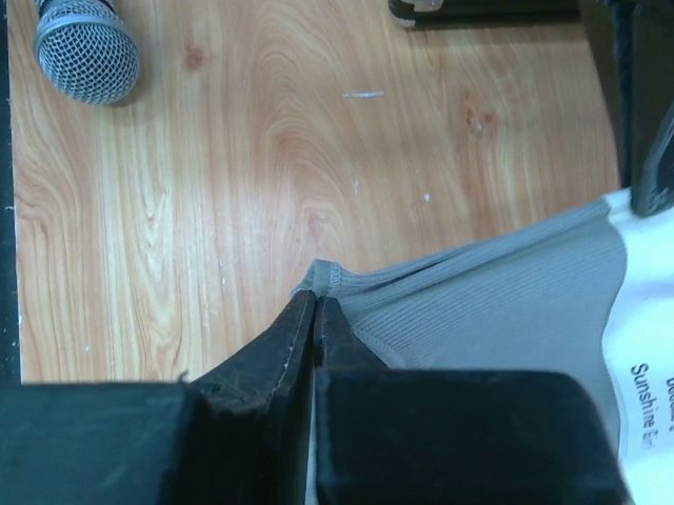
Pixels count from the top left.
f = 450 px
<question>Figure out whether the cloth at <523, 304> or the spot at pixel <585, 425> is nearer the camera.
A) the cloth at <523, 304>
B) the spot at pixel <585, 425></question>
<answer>B</answer>
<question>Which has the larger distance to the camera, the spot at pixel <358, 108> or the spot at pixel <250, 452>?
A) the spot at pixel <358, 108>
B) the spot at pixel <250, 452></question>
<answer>A</answer>
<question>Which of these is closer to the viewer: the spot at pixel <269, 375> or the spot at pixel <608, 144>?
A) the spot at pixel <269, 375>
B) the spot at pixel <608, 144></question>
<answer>A</answer>
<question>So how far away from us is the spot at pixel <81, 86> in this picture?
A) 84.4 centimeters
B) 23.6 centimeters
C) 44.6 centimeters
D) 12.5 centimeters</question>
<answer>B</answer>
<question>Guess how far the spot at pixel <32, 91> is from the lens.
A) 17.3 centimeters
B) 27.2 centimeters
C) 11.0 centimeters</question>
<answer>B</answer>
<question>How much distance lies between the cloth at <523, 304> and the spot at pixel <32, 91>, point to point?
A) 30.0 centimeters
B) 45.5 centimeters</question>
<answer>A</answer>
